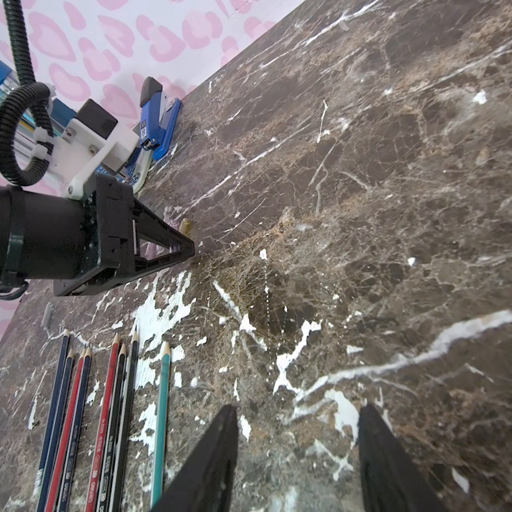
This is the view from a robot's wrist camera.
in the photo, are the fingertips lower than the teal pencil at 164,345 yes
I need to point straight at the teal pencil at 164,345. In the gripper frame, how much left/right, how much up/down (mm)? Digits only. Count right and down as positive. [-120, 97]
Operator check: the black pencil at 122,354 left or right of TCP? left
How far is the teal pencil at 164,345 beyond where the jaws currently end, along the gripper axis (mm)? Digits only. 138
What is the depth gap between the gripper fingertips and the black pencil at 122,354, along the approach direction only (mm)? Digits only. 156
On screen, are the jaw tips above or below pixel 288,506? above
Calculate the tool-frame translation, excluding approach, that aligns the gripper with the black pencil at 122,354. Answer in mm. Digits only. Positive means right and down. [-177, 125]
